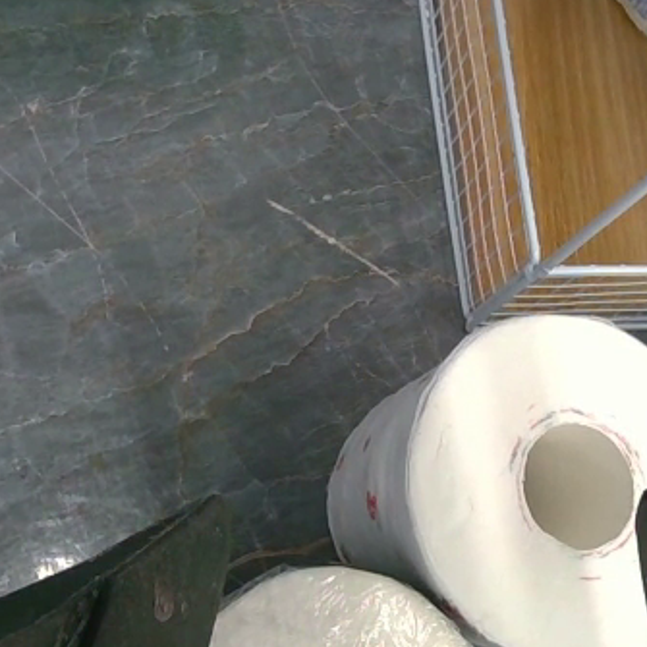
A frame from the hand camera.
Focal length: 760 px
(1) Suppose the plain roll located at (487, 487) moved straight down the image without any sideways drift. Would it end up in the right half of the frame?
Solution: Yes
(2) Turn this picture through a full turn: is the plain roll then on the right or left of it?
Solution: Right
